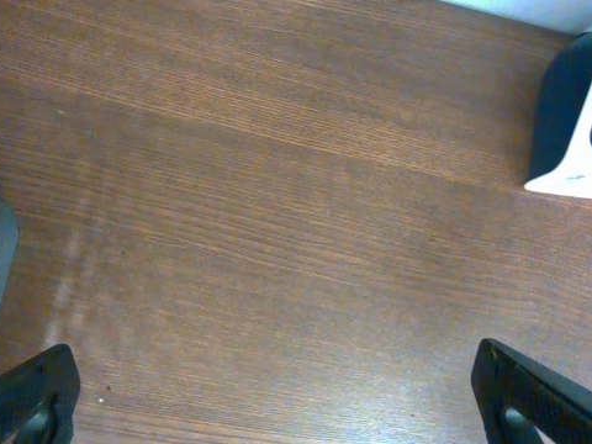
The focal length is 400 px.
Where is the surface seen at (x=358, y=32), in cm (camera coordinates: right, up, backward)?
(5.3, 16.2, -34.5)

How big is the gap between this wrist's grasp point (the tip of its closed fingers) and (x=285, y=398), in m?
0.27

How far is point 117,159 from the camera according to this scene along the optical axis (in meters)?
0.32

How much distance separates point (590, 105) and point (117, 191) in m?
0.36

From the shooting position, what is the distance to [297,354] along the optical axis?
1.102ft

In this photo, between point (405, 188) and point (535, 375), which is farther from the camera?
point (405, 188)

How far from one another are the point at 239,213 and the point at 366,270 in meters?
0.12

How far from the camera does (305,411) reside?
336 millimetres

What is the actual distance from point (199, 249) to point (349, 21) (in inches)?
9.16

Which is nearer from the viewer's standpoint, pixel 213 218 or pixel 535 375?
pixel 535 375

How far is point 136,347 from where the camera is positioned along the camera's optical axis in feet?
1.06

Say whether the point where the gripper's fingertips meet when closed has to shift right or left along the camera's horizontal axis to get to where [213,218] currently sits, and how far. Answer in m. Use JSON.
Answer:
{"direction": "left", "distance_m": 0.063}

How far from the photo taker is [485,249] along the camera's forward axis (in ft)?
1.16

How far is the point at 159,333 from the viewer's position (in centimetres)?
32.5

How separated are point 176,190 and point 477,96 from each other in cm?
27.1

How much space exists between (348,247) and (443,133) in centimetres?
12.8

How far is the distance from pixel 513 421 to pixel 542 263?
1.067 ft

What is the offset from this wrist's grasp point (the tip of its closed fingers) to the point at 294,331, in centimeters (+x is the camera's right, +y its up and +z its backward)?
(0.3, -5.8, -24.1)

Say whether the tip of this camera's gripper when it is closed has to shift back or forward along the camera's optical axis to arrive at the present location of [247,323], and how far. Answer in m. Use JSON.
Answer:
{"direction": "forward", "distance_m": 0.237}

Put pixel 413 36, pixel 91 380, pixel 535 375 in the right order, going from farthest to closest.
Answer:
pixel 413 36 → pixel 91 380 → pixel 535 375

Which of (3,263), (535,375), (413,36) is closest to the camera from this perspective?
(535,375)

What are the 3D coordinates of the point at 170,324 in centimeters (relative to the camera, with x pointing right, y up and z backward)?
(-10.4, -8.5, -32.6)

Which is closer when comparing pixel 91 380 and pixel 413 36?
pixel 91 380

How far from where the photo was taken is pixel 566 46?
14.29 inches

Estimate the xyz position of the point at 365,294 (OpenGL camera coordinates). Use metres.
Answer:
(0.059, -0.061, -0.342)

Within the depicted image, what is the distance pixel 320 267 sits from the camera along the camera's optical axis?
0.34 metres

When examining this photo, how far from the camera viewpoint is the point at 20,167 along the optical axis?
1.036 ft
